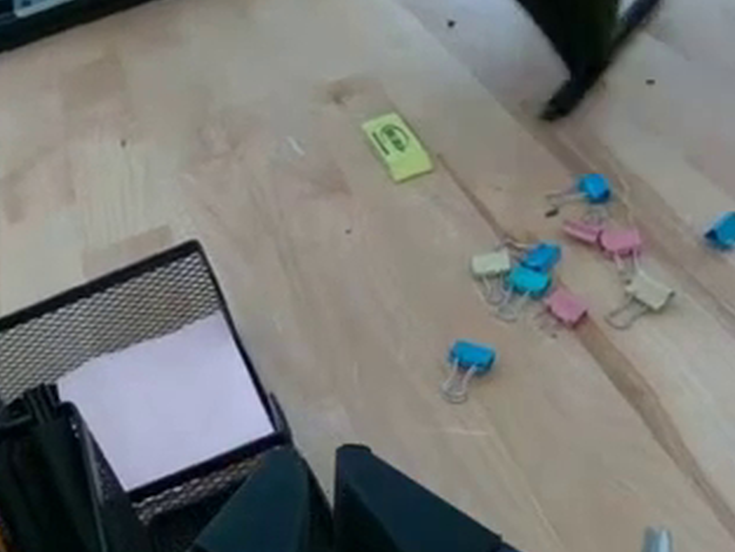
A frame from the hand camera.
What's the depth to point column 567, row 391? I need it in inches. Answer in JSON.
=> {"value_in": 11.6}
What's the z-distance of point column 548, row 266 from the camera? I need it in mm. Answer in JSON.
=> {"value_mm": 336}
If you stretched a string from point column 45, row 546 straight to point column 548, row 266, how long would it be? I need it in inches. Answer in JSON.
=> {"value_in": 9.3}
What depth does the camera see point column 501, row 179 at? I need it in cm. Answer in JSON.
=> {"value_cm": 38.5}
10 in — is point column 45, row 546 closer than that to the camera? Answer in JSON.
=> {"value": true}
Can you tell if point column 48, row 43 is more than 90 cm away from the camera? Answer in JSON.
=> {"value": false}
